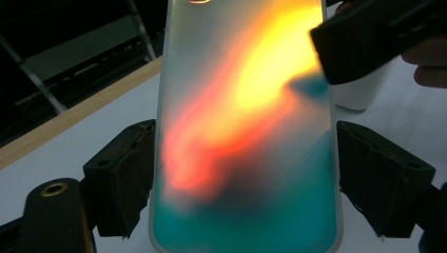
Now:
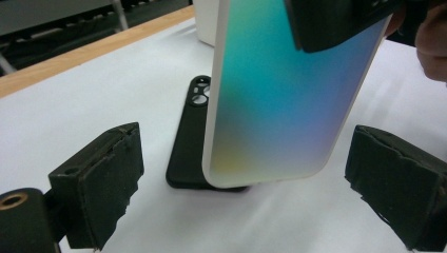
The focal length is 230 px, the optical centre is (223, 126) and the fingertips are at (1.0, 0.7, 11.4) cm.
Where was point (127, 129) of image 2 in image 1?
[133, 199]
